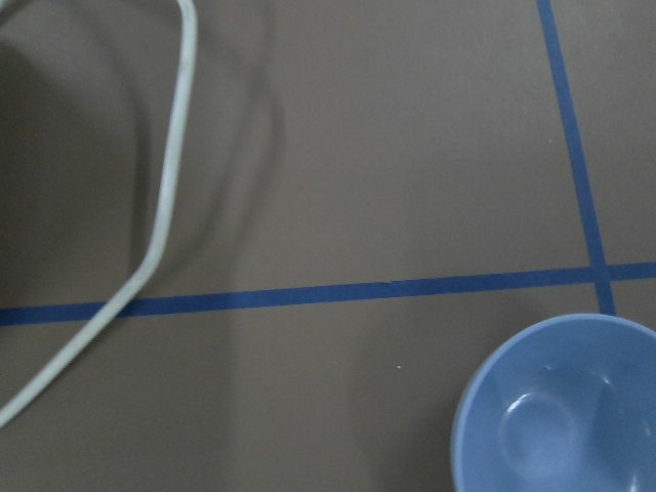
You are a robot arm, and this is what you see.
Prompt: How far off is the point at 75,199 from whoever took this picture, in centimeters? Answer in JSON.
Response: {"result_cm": 28.4}

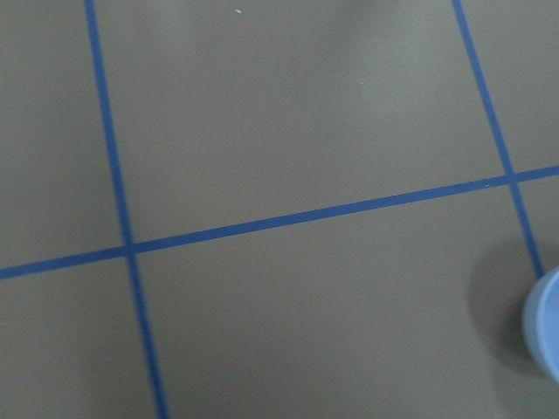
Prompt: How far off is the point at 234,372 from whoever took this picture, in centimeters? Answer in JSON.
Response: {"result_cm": 37.7}

